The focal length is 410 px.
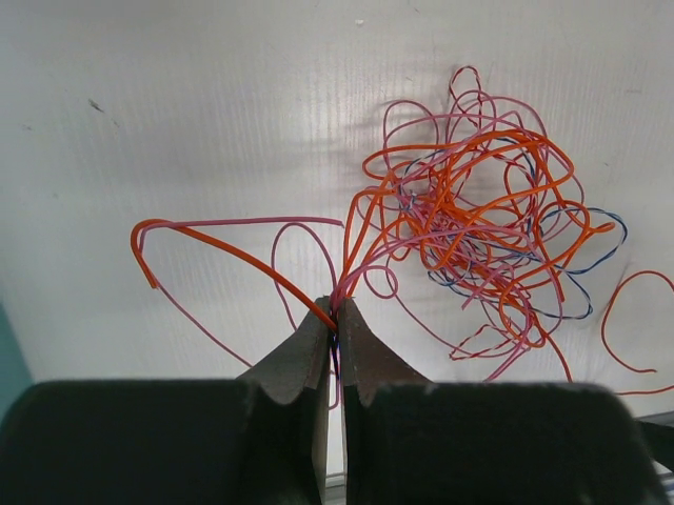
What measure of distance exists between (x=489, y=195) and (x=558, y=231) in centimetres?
5.9

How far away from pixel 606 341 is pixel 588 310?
0.037 m

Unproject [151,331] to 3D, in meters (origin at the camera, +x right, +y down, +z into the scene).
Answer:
(-0.105, 0.041, 0.250)

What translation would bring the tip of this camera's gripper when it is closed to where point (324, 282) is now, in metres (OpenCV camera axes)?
(0.001, -0.005, 0.104)

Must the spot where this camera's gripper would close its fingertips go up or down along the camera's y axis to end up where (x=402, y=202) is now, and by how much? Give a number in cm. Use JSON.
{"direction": "up", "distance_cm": 5.2}

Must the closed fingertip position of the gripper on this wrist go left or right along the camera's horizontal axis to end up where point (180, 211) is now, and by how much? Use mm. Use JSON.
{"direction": "left", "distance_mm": 77}

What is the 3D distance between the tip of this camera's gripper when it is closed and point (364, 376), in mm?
73

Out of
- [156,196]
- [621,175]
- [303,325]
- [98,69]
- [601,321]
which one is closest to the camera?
[303,325]

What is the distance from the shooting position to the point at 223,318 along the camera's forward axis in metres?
0.254

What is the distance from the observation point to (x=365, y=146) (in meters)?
0.225

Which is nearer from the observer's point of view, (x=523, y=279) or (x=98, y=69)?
(x=98, y=69)

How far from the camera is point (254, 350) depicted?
26.6 cm

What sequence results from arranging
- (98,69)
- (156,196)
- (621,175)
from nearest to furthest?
(98,69), (156,196), (621,175)

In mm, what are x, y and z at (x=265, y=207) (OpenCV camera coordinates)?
(-33, -31, 231)

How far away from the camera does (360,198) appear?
235 millimetres

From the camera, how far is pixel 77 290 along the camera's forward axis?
23.4cm

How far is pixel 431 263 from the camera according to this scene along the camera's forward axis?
260mm

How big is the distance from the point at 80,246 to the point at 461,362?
0.255m

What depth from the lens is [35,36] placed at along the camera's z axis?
0.610ft

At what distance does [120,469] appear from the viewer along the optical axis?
29 millimetres

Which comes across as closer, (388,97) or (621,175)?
(388,97)

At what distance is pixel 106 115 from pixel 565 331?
32.4 centimetres

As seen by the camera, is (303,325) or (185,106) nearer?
(303,325)

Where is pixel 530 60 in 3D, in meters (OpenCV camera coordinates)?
(0.113, -0.112, 0.219)

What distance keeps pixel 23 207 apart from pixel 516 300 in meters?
0.296

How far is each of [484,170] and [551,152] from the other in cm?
4.2

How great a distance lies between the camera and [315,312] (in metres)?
0.124
